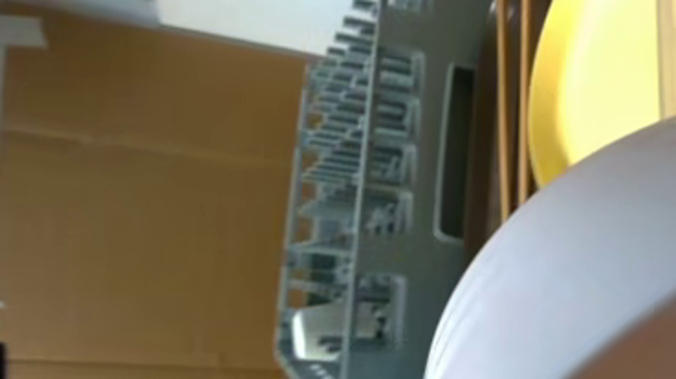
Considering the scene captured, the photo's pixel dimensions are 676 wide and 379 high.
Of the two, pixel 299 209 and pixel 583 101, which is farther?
pixel 299 209

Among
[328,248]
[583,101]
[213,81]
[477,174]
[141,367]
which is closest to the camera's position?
[583,101]

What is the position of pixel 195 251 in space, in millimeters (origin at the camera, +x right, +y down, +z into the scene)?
(-252, 114, 1104)

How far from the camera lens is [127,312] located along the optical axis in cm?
107.2

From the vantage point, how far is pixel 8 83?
1.094 meters

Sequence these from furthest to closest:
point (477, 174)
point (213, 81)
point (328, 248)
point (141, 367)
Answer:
point (213, 81) > point (141, 367) > point (328, 248) > point (477, 174)

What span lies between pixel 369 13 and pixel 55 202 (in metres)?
0.695

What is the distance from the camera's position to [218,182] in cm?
112.7

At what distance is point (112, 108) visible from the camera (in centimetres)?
111.3

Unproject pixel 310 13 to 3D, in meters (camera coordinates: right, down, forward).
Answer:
(-0.040, -0.281, 0.992)

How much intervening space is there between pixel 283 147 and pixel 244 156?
2.87 inches

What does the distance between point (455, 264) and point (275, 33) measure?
0.752 metres

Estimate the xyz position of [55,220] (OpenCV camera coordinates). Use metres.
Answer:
(-0.474, 0.056, 1.073)

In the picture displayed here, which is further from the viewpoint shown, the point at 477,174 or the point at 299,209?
the point at 299,209

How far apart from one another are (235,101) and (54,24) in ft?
1.065

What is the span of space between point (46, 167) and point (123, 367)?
1.198 feet

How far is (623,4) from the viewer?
0.312 m

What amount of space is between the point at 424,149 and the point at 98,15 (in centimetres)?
85.0

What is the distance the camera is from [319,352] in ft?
2.149

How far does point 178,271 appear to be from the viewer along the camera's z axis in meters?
1.095

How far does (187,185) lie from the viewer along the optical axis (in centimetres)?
111.7

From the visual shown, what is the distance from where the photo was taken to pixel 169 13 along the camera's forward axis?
3.690ft
